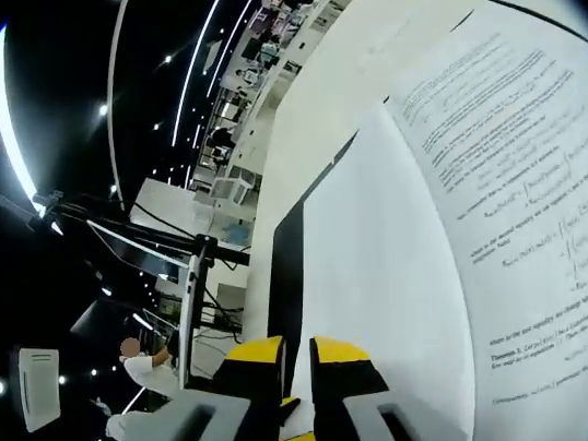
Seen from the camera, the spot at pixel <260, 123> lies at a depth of two hundred thirty-six centimetres.
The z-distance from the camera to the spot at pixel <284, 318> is twenty-eight centimetres.
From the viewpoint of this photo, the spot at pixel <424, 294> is eleven centimetres away.
